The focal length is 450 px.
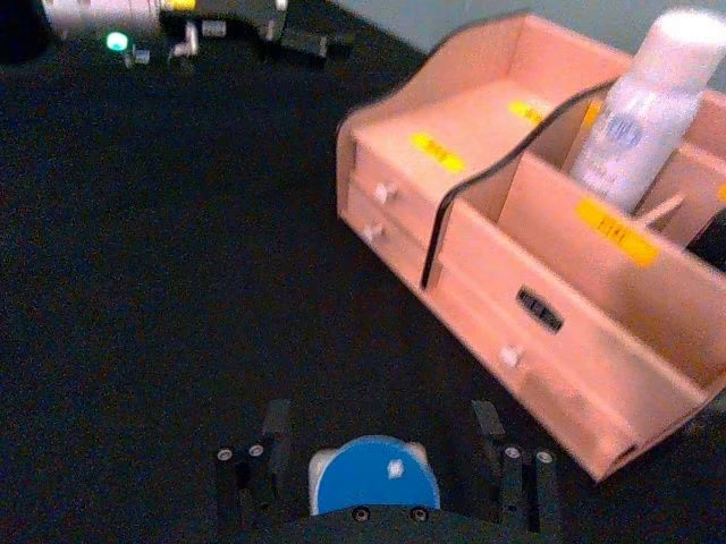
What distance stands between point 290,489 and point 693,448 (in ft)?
0.795

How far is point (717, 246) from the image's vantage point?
22.9 centimetres

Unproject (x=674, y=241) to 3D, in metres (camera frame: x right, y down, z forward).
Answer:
(0.204, -0.020, 0.287)

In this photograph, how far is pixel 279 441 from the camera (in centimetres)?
14.2

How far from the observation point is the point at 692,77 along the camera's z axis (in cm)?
21.3

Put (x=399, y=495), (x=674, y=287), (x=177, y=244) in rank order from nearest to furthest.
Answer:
(x=399, y=495), (x=674, y=287), (x=177, y=244)

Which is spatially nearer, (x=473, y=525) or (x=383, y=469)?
(x=473, y=525)

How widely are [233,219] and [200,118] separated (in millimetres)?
171

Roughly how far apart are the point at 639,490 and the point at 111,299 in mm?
359

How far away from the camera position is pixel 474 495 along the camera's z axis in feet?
0.806

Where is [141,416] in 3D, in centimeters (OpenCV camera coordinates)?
(-13.1, 8.6, 26.5)

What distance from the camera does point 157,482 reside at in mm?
241

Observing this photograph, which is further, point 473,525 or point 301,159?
point 301,159

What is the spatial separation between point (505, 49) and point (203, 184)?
291 mm

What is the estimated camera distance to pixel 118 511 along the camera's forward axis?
23.1cm

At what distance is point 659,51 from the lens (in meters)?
0.213

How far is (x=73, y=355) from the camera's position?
0.289 meters
